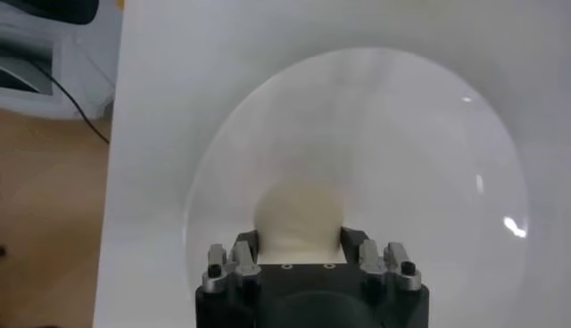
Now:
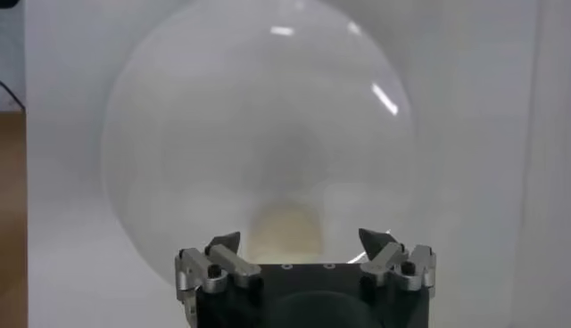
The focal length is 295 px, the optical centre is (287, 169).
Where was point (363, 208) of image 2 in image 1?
[457, 295]
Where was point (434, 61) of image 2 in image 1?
[556, 126]
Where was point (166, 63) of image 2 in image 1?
[260, 126]
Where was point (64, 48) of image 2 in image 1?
[153, 103]
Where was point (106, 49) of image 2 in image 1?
[196, 104]
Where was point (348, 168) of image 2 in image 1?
[445, 248]
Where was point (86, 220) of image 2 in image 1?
[156, 289]
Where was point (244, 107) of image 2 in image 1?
[337, 175]
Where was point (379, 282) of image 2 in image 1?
on the gripper
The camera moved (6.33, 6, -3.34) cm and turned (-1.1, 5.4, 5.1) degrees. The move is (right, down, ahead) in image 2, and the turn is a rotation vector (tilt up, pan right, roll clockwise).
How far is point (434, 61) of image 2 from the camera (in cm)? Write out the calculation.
Same point in image 1: (556, 126)
Lens distortion: small
Without the rotation = (556, 126) rotated by (1.1, -5.4, -5.1) degrees = (505, 103)
Shift in x = 505 − 434 = 71 px
Pixels from centre = 505 − 287 = 218 px
Depth = (focal length × move right − pixels from centre × move ahead) ÷ shift = (295 × 6.33 − 218 × (-3.34)) ÷ 71 = (1867.35 − (-728.12)) ÷ 71 = 2595.47 ÷ 71 = 36.6 cm
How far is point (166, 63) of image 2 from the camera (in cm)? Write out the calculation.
Same point in image 1: (260, 126)
Lens distortion: small
Without the rotation = (260, 126) rotated by (1.1, -5.4, -5.1) degrees = (227, 123)
Shift in x = 227 − 166 = 61 px
Pixels from centre = 227 − 287 = -60 px
Depth = (focal length × move right − pixels from centre × move ahead) ÷ shift = (295 × 6.33 − (-60) × (-3.34)) ÷ 61 = (1867.35 − 200.4) ÷ 61 = 1666.95 ÷ 61 = 27.3 cm
